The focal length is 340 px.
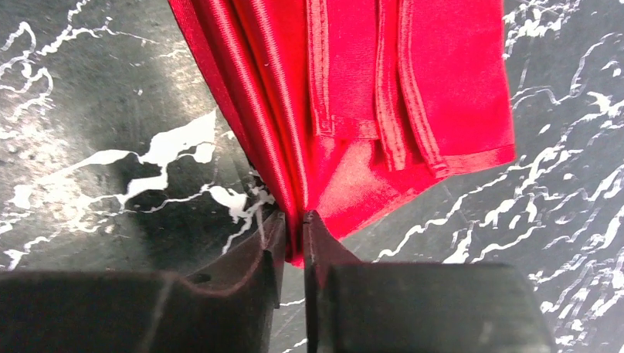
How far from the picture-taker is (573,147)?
0.851 ft

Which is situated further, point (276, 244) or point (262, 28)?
point (262, 28)

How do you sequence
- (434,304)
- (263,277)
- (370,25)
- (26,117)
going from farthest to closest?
(370,25)
(26,117)
(263,277)
(434,304)

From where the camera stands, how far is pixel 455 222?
213mm

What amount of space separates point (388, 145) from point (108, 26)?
0.126 m

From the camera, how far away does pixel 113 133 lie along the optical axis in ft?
0.380

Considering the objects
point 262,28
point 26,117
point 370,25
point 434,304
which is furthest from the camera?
point 370,25

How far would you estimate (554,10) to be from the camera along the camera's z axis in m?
0.211

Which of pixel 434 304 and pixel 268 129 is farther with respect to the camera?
pixel 268 129

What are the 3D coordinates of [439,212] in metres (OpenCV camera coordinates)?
(0.077, 0.022, 0.203)

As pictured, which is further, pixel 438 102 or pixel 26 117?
pixel 438 102

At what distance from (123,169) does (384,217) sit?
0.418 ft

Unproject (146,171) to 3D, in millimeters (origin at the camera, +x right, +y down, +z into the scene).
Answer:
(-61, -2, 123)

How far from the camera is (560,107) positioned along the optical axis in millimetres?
238

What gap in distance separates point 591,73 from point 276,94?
0.251m

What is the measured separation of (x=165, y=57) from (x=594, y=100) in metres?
0.305

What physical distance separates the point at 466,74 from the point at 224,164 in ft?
0.450

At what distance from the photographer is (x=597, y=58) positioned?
24.6cm

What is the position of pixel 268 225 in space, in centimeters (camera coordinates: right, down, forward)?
(-1.6, 1.8, 12.1)

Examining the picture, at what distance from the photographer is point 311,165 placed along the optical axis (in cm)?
15.5

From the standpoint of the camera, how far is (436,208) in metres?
0.202

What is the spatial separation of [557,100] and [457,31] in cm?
11.7

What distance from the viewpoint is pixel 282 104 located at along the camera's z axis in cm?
13.9
